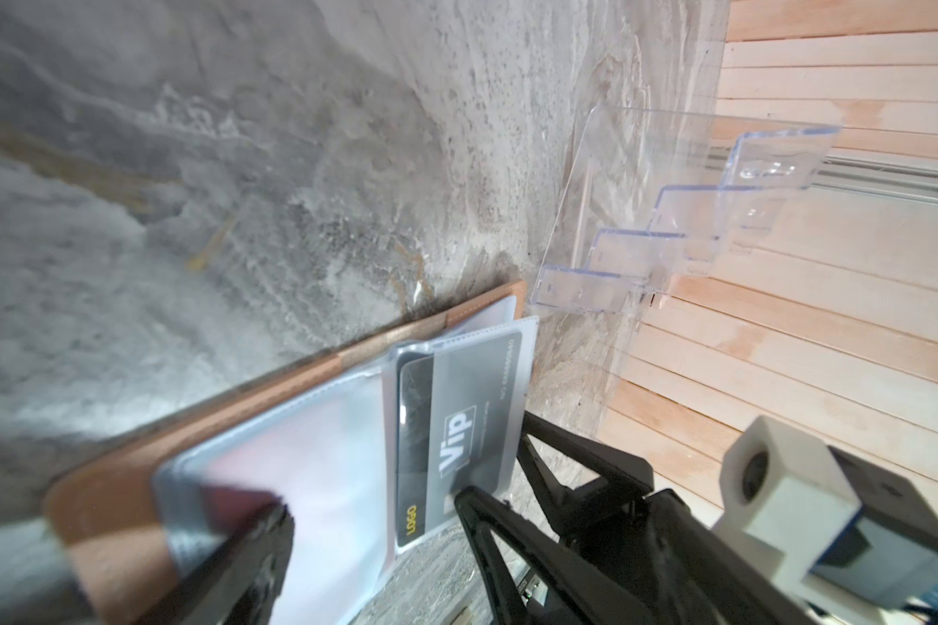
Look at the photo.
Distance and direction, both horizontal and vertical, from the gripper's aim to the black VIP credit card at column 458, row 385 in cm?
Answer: left by 0.4 centimetres / up by 0.2 centimetres
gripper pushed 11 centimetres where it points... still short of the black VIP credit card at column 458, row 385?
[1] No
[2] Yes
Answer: [1]
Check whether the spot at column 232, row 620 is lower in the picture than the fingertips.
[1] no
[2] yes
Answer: [2]
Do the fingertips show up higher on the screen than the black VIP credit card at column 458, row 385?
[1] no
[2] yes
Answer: [1]
